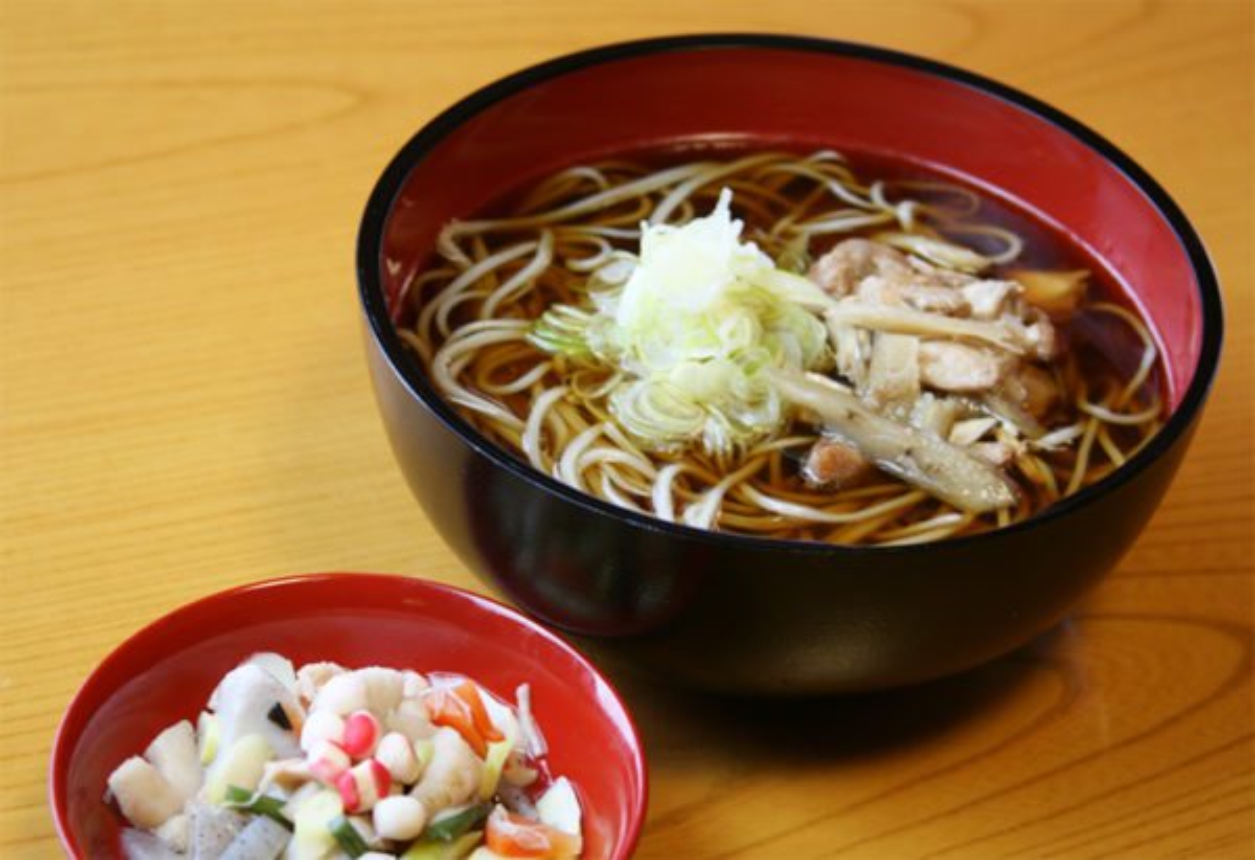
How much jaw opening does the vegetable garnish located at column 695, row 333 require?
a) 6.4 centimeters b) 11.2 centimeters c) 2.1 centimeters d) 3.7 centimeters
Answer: a
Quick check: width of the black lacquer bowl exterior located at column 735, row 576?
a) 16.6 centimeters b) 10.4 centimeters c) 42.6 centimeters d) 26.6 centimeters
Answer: a
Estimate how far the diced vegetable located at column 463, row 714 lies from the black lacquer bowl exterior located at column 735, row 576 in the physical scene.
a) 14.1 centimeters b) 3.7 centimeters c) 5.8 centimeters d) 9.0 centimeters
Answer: c
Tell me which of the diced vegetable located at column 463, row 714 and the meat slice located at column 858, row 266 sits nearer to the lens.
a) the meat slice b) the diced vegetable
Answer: b
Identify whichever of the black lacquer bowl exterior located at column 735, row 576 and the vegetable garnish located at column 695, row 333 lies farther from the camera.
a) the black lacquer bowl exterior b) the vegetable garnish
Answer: b
